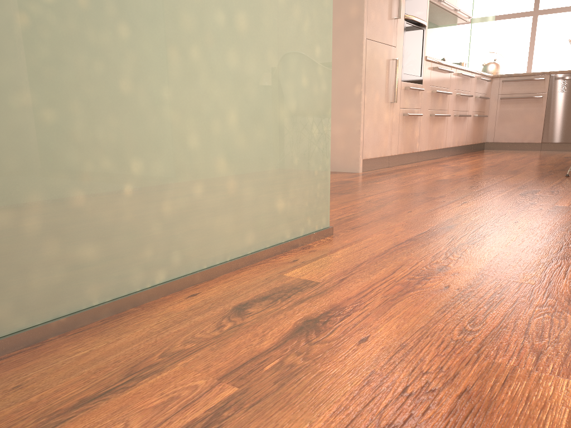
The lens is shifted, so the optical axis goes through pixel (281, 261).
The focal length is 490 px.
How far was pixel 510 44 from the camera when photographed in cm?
1031

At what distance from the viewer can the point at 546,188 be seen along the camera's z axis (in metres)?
2.65

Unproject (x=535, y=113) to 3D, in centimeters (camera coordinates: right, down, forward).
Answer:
(303, -177, 587)

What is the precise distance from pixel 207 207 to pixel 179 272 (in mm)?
163

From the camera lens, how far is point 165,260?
1.04 metres

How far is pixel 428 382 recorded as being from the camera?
2.25ft

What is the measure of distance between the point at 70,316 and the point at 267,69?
2.47 ft

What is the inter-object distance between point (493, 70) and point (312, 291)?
247 inches

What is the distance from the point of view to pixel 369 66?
345cm

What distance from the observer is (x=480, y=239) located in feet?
4.94

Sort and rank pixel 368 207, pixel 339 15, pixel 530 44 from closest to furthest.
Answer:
1. pixel 368 207
2. pixel 339 15
3. pixel 530 44

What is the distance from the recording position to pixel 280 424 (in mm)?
593

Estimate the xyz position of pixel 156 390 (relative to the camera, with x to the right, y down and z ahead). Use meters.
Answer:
(-0.17, 0.18, 0.67)

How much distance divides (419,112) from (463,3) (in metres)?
2.42

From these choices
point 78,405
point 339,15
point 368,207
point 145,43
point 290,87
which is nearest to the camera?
point 78,405

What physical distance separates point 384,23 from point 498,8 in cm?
855

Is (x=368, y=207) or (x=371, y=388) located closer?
(x=371, y=388)

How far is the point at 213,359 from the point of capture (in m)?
0.76

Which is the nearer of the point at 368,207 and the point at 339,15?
the point at 368,207

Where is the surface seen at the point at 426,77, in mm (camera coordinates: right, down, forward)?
(1276, -1620, 4331)

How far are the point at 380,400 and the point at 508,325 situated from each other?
0.37 metres

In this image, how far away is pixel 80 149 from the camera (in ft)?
2.77

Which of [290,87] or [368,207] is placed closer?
[290,87]
